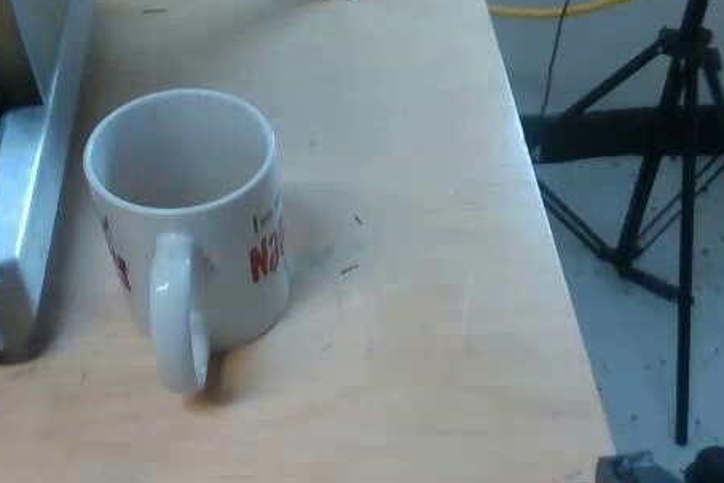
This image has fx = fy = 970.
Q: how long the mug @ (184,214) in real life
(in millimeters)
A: About 122 millimetres
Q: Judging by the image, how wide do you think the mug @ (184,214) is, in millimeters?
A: About 81 millimetres
